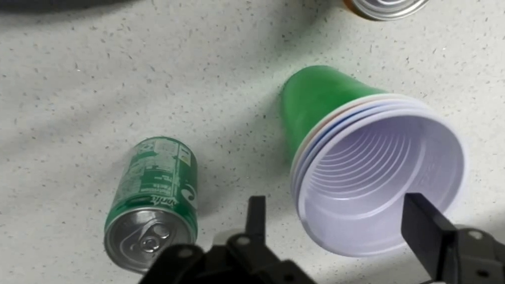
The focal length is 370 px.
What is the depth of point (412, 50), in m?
0.294
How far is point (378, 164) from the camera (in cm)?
24.8
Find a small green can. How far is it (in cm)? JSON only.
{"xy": [151, 219], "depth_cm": 22.3}
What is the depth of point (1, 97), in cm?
27.0
